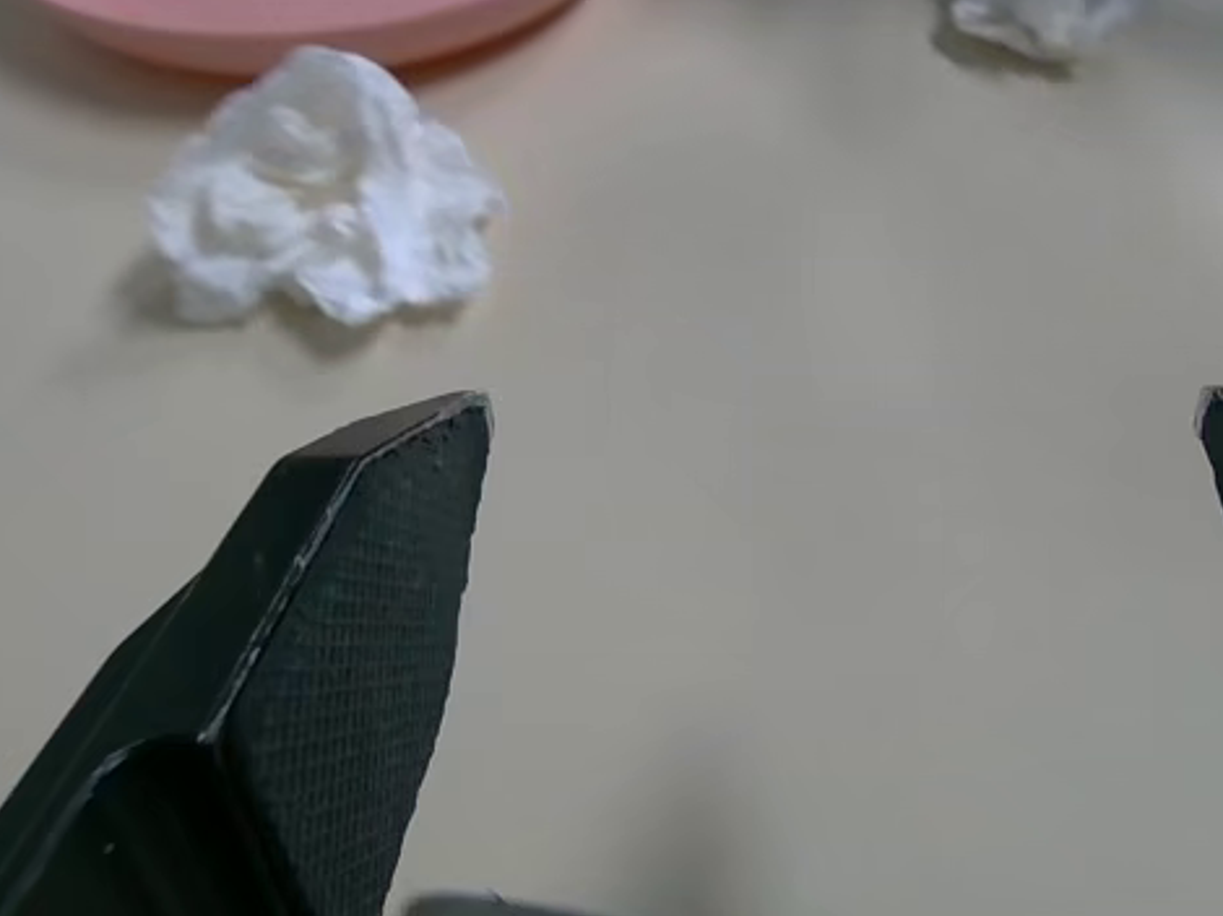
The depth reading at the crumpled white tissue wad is 0.225 m.
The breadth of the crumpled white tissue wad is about 0.071 m.
